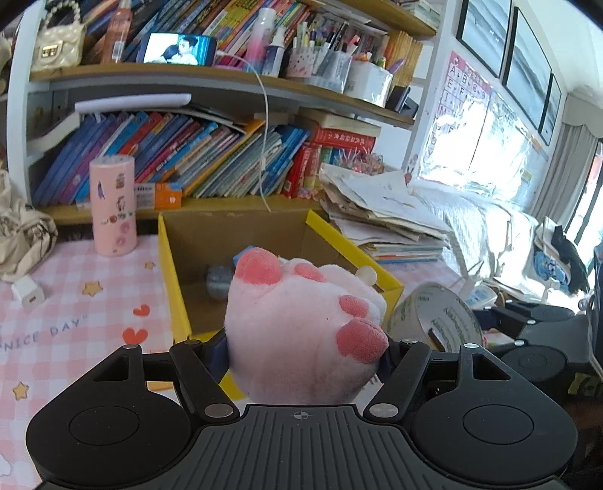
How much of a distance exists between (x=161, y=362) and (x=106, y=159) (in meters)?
0.450

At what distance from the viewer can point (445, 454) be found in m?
0.042

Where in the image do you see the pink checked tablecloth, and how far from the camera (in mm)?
(75, 323), 281 mm

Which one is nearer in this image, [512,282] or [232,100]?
[232,100]

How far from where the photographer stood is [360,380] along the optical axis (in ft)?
0.337

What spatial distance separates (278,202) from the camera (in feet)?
2.275

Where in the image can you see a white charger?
[26,294]

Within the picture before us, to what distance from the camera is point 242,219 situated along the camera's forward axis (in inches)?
16.03

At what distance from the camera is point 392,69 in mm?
557

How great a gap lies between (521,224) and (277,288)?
2310mm

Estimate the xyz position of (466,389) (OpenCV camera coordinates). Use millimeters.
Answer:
(45, 35, 61)

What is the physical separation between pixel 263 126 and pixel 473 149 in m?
1.396

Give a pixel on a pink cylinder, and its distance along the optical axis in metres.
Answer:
(112, 205), 0.378 metres

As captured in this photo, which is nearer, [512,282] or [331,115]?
[331,115]

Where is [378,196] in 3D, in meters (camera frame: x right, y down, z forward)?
(0.182, -0.153, 0.651)

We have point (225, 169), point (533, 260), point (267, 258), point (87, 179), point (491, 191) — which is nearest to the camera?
point (267, 258)

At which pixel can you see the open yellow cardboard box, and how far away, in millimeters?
[172, 274], 240 millimeters

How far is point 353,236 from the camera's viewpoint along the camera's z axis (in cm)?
57.5

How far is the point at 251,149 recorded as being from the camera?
61.4cm

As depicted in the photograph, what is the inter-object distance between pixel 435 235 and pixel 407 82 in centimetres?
45.8

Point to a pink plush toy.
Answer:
(301, 332)

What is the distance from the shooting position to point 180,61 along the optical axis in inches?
15.88
